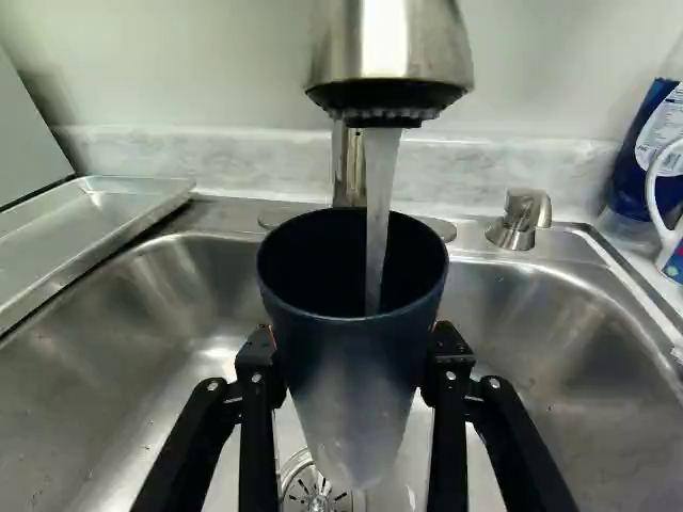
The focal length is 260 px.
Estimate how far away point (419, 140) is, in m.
0.338
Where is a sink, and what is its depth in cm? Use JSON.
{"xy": [127, 352], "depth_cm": 31.0}
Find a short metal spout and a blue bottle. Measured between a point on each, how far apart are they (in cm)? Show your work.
Short metal spout: pixel (519, 220), depth: about 28.3 cm
Blue bottle: pixel (631, 175), depth: about 28.1 cm
Difference in the image plane: about 14.2 cm
Depth difference = 28.3 - 28.1 = 0.2 cm
Straight-line distance = sqrt(difference in the image plane^2 + depth difference^2) = sqrt(14.2^2 + 0.2^2) = 14.2 cm
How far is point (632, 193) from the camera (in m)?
0.282
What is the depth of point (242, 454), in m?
0.091
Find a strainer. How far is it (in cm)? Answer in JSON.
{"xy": [317, 493], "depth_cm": 30.0}
